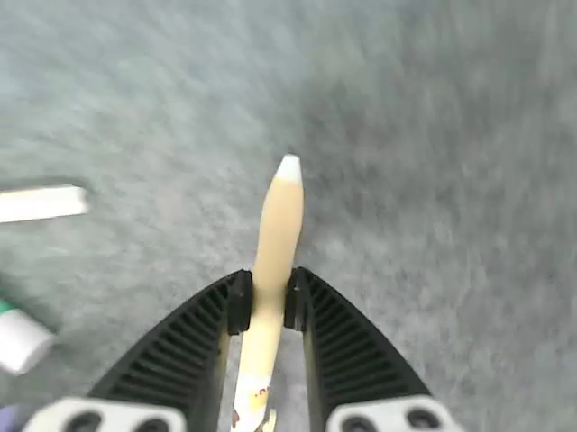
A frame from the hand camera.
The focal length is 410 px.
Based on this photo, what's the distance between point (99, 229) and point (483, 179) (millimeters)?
roughly 154 millimeters

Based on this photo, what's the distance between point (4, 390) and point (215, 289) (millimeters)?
roughly 150 millimeters

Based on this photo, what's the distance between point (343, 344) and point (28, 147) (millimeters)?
roughly 153 millimeters

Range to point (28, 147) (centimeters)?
17 centimeters, roughly.

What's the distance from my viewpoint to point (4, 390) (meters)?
Estimated at 0.19 meters.

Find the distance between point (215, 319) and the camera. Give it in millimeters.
Close to 107 millimeters.

